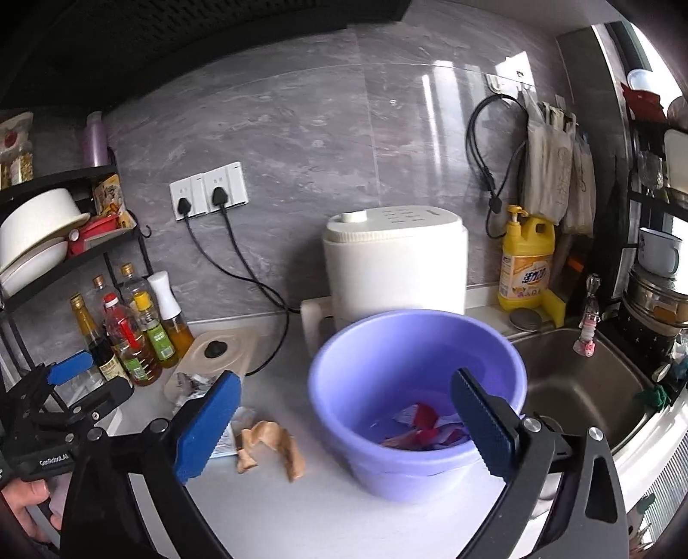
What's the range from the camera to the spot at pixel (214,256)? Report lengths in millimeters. Maybe 526 millimeters.
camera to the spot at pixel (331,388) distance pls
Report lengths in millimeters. 250 millimeters, roughly.
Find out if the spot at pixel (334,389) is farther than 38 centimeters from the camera No.
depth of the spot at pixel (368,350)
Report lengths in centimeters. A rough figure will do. 30 centimeters from the camera.
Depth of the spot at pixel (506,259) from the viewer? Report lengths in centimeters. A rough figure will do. Somewhere near 50 centimeters.
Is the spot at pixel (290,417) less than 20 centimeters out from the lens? No.
